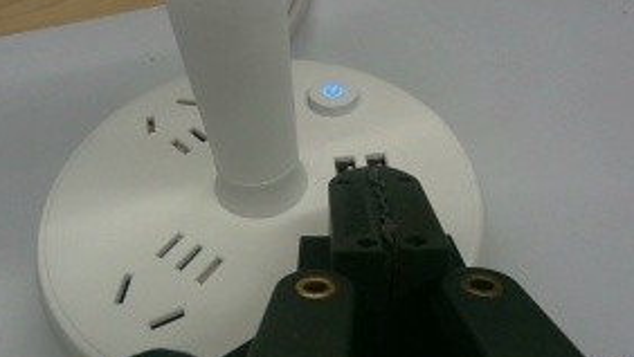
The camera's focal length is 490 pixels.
**How broad is the button in mm? No need to be exact. Tell me briefly.**
15 millimeters or so.

